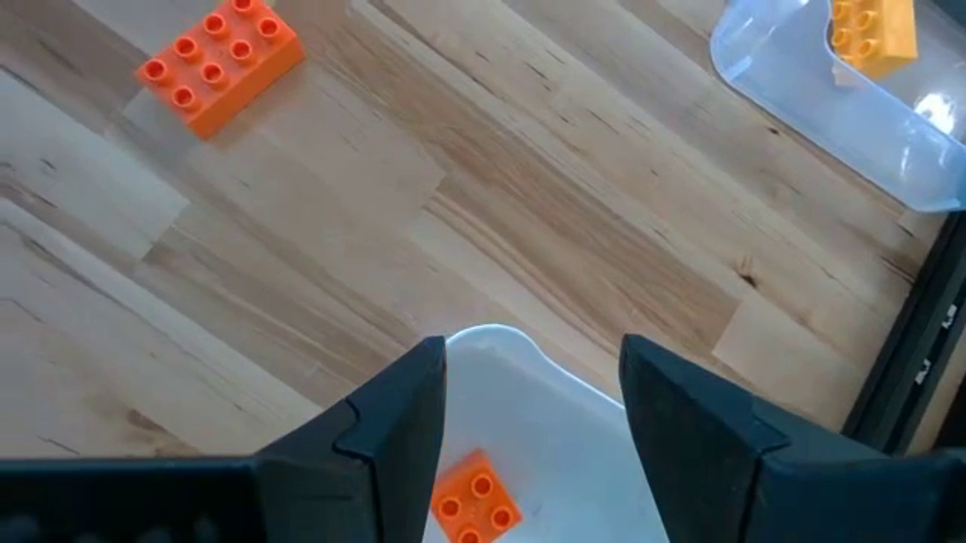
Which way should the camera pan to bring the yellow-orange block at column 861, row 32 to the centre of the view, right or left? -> right
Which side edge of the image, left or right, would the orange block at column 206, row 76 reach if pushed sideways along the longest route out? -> right
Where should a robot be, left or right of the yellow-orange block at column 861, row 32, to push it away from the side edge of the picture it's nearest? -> right
